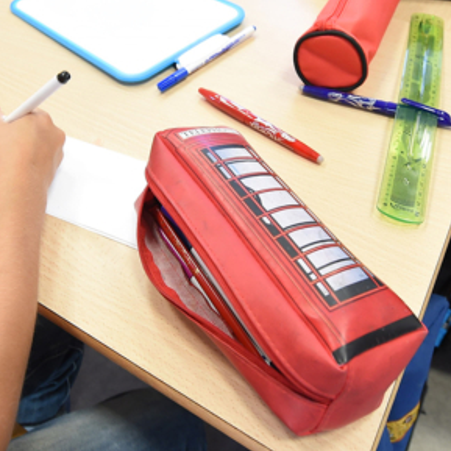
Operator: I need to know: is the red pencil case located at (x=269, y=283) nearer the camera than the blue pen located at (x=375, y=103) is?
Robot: Yes
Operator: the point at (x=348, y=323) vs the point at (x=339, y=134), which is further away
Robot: The point at (x=339, y=134)
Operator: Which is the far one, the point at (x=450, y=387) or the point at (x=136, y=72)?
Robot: The point at (x=450, y=387)
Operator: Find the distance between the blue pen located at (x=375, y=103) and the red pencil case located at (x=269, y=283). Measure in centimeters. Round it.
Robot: 25 cm
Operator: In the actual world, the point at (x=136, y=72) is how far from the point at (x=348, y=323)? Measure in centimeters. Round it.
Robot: 32 cm
